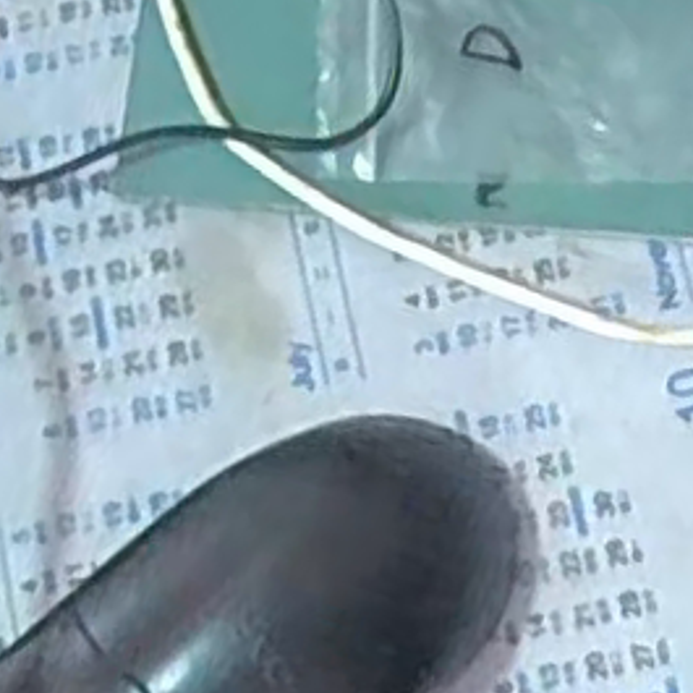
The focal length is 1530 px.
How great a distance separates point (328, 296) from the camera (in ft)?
1.051

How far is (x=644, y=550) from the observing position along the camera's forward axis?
30.3cm

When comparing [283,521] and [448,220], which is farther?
[448,220]

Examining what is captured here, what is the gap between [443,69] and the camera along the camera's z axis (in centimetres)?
32.3

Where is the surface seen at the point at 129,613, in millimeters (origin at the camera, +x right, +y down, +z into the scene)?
(-39, 48, 283)

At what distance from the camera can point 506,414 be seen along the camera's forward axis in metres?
0.312

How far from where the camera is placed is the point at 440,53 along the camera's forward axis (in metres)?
0.324

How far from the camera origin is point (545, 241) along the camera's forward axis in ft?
1.040

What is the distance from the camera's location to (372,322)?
318 mm

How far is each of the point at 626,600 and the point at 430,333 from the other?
0.067 meters

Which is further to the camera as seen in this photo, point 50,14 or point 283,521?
point 50,14

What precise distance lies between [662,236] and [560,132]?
0.031 m

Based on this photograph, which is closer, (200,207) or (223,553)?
(223,553)

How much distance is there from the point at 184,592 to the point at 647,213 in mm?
120

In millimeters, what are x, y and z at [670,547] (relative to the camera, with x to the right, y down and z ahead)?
(65, 40, 303)

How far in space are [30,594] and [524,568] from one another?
98mm

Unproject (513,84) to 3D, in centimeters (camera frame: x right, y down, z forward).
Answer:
(3.6, -5.6, 32.2)

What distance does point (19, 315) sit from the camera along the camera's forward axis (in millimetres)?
327

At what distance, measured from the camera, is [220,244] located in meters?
0.326

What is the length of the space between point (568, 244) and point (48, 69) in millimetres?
119

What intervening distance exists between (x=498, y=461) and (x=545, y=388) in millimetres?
18
